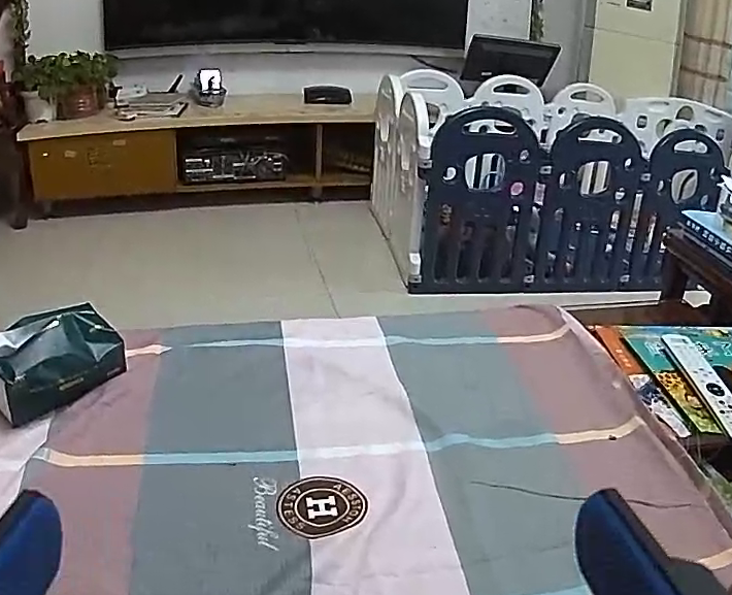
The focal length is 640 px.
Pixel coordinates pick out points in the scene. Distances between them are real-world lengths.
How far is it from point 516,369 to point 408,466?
9.26 inches

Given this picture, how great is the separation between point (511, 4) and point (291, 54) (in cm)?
112.5

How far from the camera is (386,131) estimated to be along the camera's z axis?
7.475 ft

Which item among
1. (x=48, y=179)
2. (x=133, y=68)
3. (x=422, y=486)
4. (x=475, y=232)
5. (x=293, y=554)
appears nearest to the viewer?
(x=293, y=554)

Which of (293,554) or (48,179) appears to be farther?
(48,179)

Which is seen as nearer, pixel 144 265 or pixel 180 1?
pixel 144 265

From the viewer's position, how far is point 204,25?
257.0 centimetres

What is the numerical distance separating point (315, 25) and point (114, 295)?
1.563 metres

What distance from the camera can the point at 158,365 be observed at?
741mm

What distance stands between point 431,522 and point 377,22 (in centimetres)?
263.6

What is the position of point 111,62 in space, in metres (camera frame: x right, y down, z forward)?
(-1.061, -1.011, 2.411)

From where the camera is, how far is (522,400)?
72.6cm

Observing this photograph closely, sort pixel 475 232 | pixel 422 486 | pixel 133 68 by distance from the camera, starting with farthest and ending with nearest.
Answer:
pixel 133 68, pixel 475 232, pixel 422 486

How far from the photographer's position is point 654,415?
0.674 m

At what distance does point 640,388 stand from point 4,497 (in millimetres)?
722

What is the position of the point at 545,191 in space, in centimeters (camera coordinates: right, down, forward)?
(56.1, -33.0, 190.0)

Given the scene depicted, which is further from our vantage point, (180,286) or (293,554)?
(180,286)

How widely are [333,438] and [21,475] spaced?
32.5 centimetres

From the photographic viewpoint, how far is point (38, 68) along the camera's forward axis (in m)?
2.224

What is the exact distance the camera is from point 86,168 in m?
2.339

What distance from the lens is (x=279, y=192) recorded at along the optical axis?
9.033 feet

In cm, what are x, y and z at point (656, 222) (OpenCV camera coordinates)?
(100.7, -26.4, 202.5)

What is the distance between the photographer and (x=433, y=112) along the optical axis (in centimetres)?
198.7
